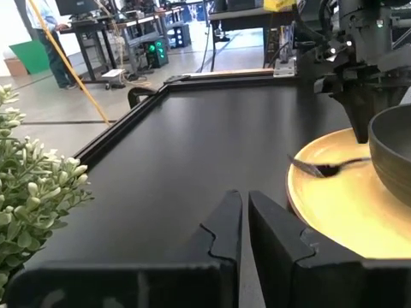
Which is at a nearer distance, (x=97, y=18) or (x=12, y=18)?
(x=97, y=18)

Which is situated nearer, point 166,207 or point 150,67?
point 166,207

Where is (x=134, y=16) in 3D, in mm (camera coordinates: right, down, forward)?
(-1085, -2097, 4286)

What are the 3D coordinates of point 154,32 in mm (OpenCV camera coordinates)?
(-838, -2022, 4643)

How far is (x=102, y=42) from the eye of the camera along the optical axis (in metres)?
4.399

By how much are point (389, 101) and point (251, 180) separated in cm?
19.0

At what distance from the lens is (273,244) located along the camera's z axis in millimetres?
72

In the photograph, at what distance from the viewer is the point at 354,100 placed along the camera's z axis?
1.113 ft

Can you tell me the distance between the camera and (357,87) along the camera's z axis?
0.327 meters

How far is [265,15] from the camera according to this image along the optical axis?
3.269ft

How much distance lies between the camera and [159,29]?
15.572 ft

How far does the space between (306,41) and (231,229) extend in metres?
0.677

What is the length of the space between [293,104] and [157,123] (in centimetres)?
27.8

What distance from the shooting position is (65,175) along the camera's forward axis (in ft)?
0.542

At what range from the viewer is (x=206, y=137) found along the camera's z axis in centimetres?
48.8

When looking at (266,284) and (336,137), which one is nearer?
(266,284)

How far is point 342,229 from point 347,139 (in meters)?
0.163
